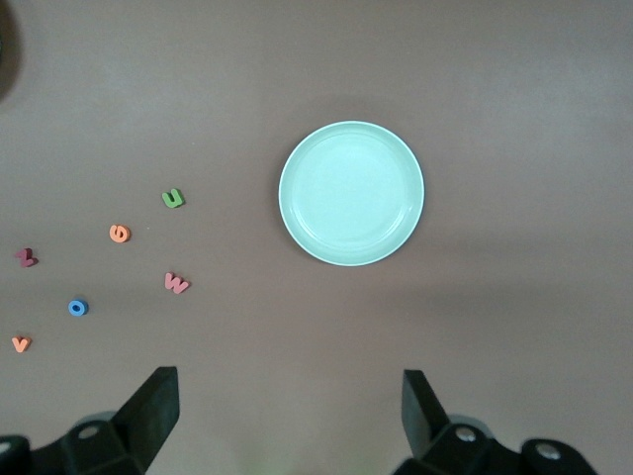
Tell me the width of the pale green plate in the real world. 0.199 m
